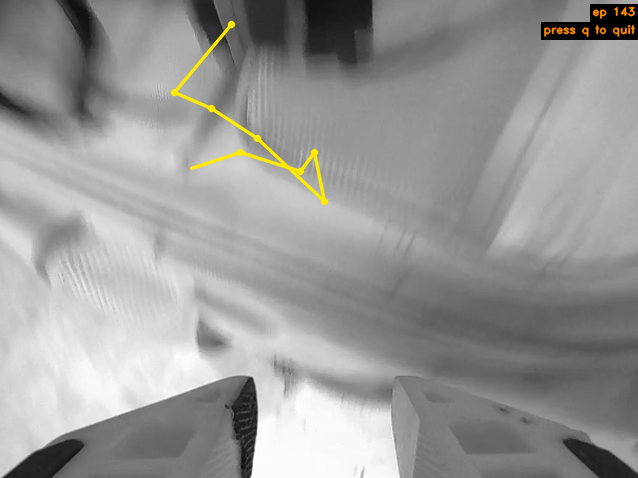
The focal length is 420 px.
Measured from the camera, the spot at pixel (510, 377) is 0.12 m away.
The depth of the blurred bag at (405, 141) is 0.12 m.
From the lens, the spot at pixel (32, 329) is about 0.28 m away.
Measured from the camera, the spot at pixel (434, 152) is 0.12 m away.
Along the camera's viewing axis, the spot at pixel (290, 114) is 0.14 m out.
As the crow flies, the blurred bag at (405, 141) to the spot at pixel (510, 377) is 0.08 m.
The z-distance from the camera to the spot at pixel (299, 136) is 0.13 m.
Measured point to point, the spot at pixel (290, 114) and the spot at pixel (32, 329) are 0.26 m apart.
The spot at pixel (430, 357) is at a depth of 0.13 m.
